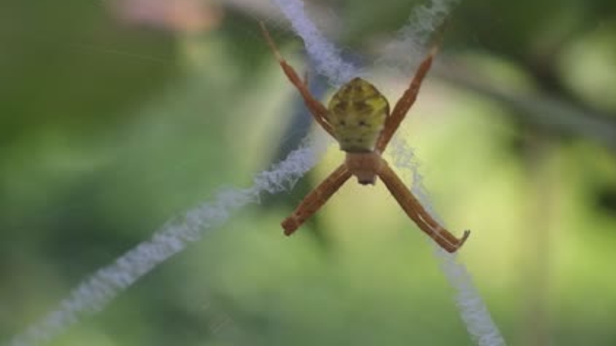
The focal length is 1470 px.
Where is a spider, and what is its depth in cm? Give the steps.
Pixel: (364, 146)
Edges: (262, 24), (448, 251)
Size in pixels = √((448 - 262)² + (251 - 24)²) = 293 px
True size ≈ 2.8 cm
Depth = focal length × true size / size in pixels = 1470 × 2.8 / 293 = 14.0 cm
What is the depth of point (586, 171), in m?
0.185
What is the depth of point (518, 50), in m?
0.166
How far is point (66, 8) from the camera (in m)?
0.172
